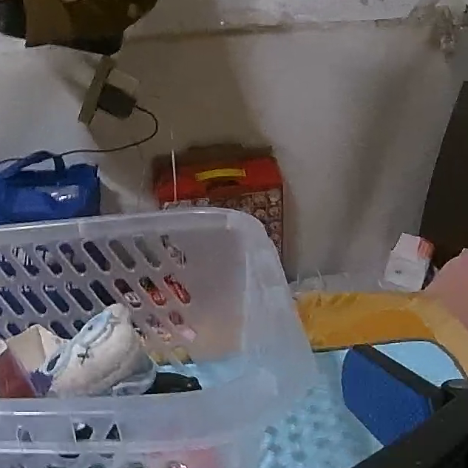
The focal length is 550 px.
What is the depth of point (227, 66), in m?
1.078
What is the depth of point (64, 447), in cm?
17.3
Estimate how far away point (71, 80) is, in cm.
103.3
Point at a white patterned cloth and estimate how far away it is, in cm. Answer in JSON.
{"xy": [102, 353], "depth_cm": 26.0}
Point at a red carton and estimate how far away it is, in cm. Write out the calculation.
Position in the image: (224, 182)
Edge pixels: (156, 199), (285, 202)
Apparent span = sqrt((285 - 156)^2 + (202 - 199)^2) = 129 px
Real span ≈ 26.9 cm
Distance from the camera = focal length * real span / apparent span = 550 * 26.9 / 129 = 114.7 cm
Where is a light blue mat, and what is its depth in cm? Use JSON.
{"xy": [313, 434], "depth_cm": 31.6}
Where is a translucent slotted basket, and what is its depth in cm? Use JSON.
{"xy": [58, 256], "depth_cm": 34.7}
